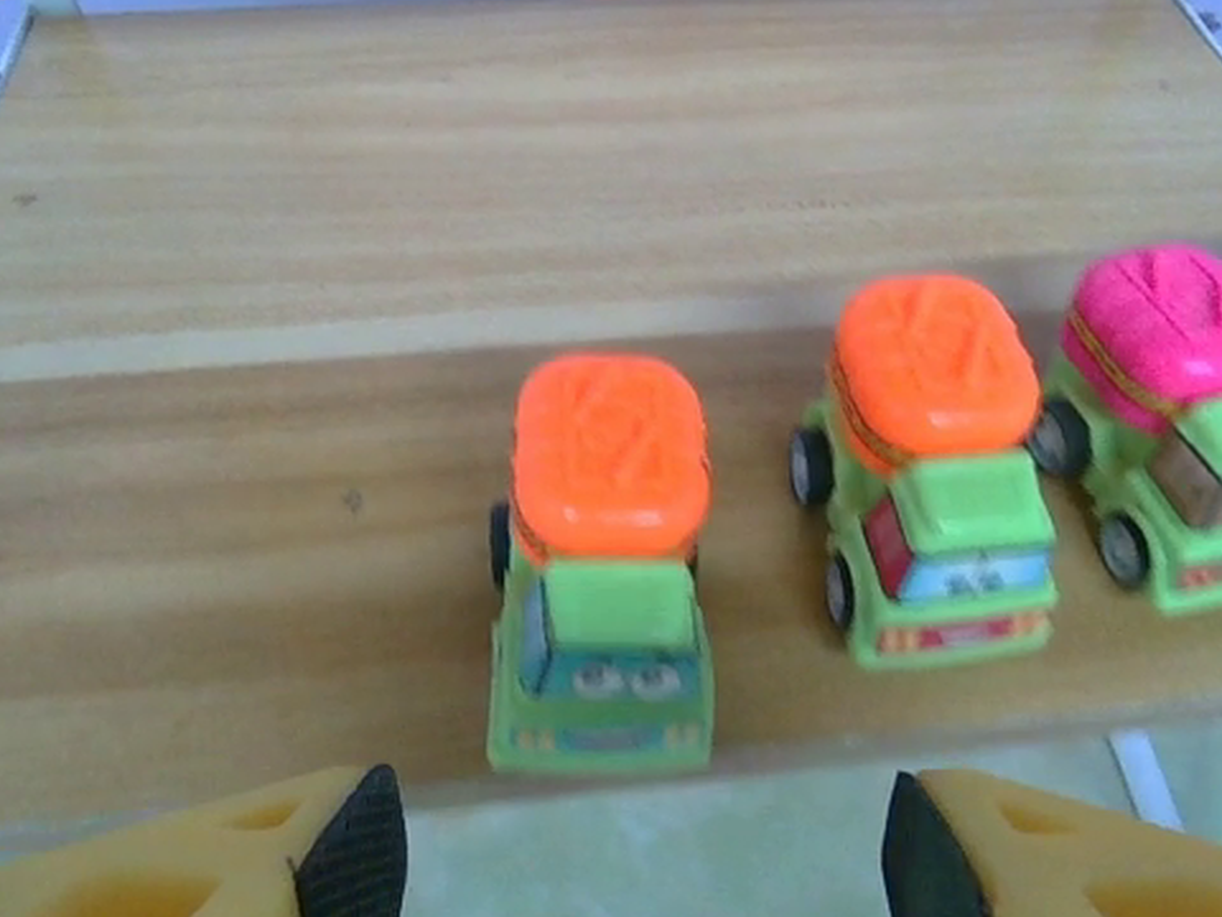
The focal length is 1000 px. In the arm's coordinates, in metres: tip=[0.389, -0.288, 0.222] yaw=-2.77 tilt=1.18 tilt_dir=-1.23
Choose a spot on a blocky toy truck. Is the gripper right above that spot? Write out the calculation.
Blocky toy truck: pixel (604, 683)
Spot straight below the gripper: (628, 880)
Gap right in the image ≈ -0.004 m
Gap up in the image ≈ 0.018 m
Image right, in the arm's axes = (cos(yaw), sin(yaw)) = (cos(-2.77), sin(-2.77)) = (-0.932, -0.363)
Image up, in the arm's axes = (-sin(yaw), cos(yaw)) = (0.363, -0.932)
Move = gap right × image right + gap up × image up = -0.004 × (-0.932, -0.363) + 0.018 × (0.363, -0.932) = (0.010, -0.015) m
Target = tip + move = (0.389, -0.288) + (0.010, -0.015) = (0.399, -0.303) m
Distance to move = √(0.010² + (-0.015)²) = 0.018 m
Lined up (within 0.02 m)? 0.018 < 0.02, so yes
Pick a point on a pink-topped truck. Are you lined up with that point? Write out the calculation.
Pink-topped truck: pixel (1200, 454)
Spot straight below the gripper: (628, 880)
Gap right in the image ≈ 0.078 m
Gap up in the image ≈ 0.051 m
Image right, in the arm's axes = (cos(yaw), sin(yaw)) = (cos(-2.77), sin(-2.77)) = (-0.932, -0.363)
Image up, in the arm's axes = (-sin(yaw), cos(yaw)) = (0.363, -0.932)
Move = gap right × image right + gap up × image up = 0.078 × (-0.932, -0.363) + 0.051 × (0.363, -0.932) = (-0.054, -0.076) m
Target = tip + move = (0.389, -0.288) + (-0.054, -0.076) = (0.335, -0.364) m
Distance to move = √((-0.054)² + (-0.076)²) = 0.093 m
Lined up (within 0.02 m)? 0.093 ≥ 0.02, so no
